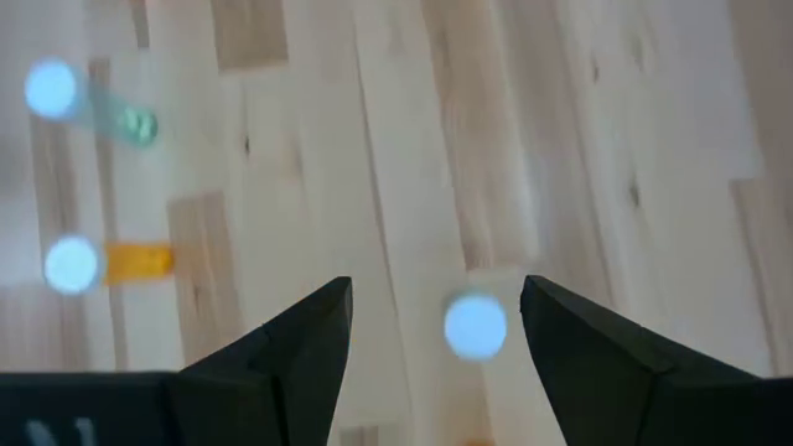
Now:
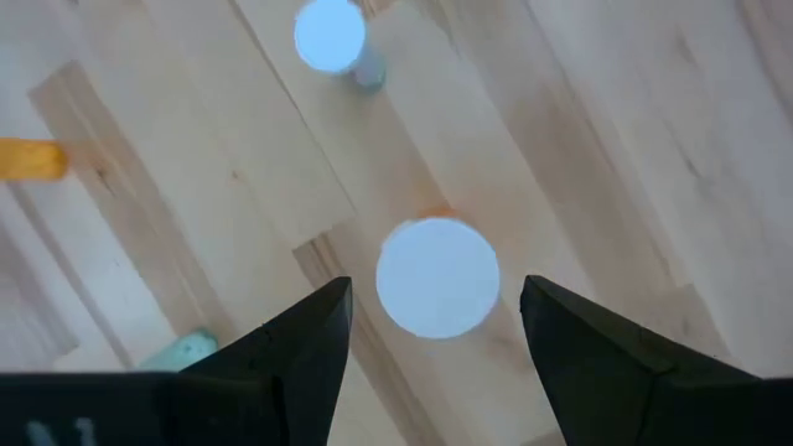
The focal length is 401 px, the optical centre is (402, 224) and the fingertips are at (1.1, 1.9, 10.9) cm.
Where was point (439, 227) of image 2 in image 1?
out of view
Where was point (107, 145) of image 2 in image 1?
[212, 262]
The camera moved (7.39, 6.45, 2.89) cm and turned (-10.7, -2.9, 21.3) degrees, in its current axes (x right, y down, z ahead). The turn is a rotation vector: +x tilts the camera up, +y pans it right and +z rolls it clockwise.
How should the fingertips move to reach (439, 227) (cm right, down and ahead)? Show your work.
Same point in image 1: out of view, so can't triangulate
Depth by eye ≈ 14.0 cm
Right of the camera = (x - centre x) * depth / focal length = (439 - 402) * 14.0 / 401 = 1.3 cm
Down from the camera = (y - centre y) * depth / focal length = (227 - 224) * 14.0 / 401 = 0.1 cm
Offset = (right, down, depth) - fingertips = (1.3, 0.1, 14.0) - (1.1, 1.9, 10.9) = (0.2, -1.8, 3.1) cm
Between the fingers? no
